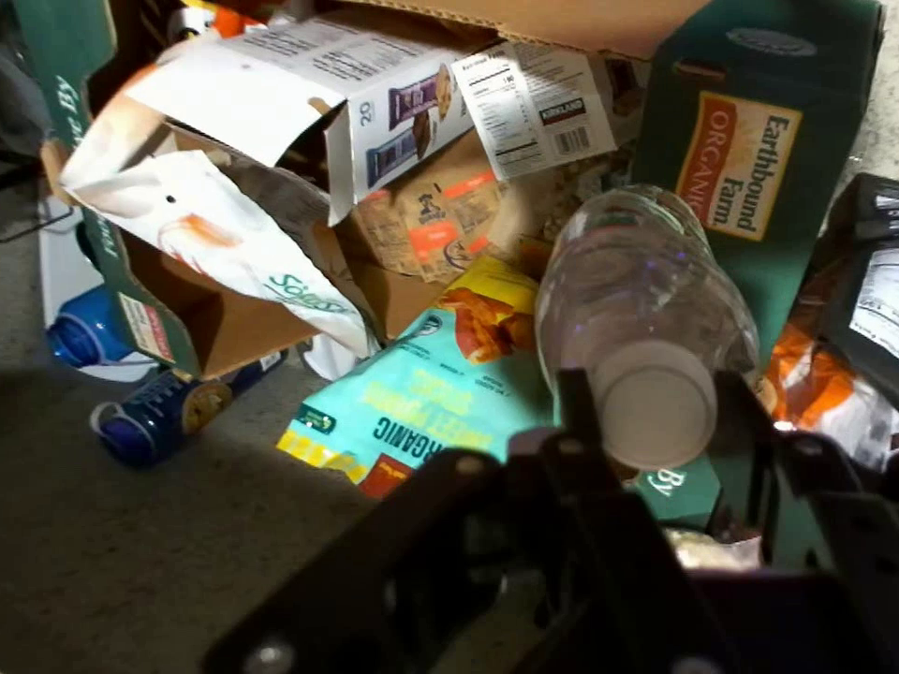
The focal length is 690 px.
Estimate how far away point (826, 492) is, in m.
0.105
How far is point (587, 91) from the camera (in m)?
0.565
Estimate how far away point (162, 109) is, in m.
0.499
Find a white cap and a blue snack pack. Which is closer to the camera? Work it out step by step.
White cap: pixel (651, 377), depth ≈ 16.1 cm
Blue snack pack: pixel (447, 391), depth ≈ 66.7 cm
Comparison: 16.1 < 66.7
Closer: white cap
